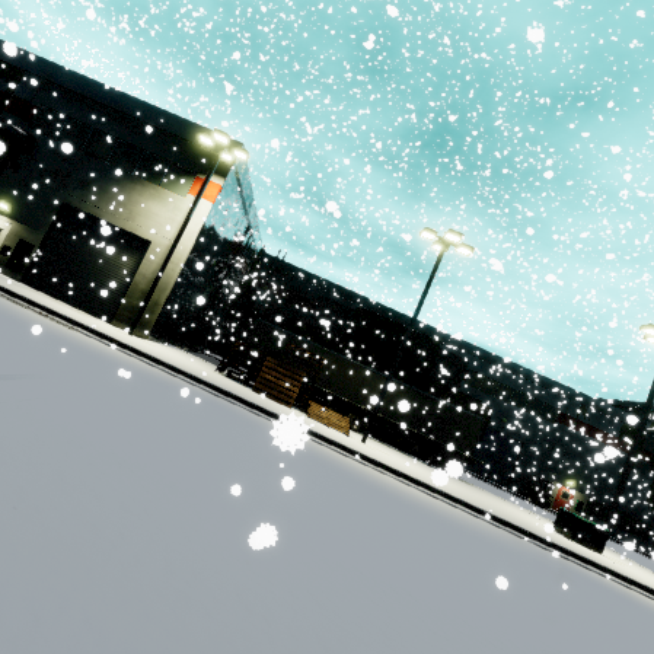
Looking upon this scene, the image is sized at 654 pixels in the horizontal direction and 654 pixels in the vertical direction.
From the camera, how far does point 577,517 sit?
20.5 metres

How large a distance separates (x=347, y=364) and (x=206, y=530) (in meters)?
24.8

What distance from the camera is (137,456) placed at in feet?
18.7

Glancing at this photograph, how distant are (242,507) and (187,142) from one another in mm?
21605

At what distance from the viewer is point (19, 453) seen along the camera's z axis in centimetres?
417

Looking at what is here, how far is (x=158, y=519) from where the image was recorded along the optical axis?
4.27 meters

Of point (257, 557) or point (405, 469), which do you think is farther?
point (405, 469)

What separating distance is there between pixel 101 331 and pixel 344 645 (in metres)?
14.4

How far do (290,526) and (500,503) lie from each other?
65.3 ft

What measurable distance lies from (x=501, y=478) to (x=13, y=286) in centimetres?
4272

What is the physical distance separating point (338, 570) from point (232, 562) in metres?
1.55

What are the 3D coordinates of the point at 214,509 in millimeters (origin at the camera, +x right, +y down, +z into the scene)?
(-1277, 2025, 5232)

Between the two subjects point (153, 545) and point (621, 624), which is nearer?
point (153, 545)

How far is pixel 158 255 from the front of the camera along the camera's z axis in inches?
875

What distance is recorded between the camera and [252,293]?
146 ft

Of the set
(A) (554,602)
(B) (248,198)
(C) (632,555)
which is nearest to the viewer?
(A) (554,602)

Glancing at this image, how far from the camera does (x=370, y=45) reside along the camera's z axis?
9009 millimetres

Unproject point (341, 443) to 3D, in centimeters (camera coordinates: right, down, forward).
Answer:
(41, 385, 1593)

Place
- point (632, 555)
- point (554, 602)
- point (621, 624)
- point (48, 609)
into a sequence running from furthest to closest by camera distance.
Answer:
point (632, 555) → point (621, 624) → point (554, 602) → point (48, 609)

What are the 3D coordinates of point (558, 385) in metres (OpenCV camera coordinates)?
(21.34, 5.28, 46.17)

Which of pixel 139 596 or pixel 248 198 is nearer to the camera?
pixel 139 596

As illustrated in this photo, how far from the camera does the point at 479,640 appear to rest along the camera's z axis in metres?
5.31

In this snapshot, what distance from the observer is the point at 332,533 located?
6.52 m
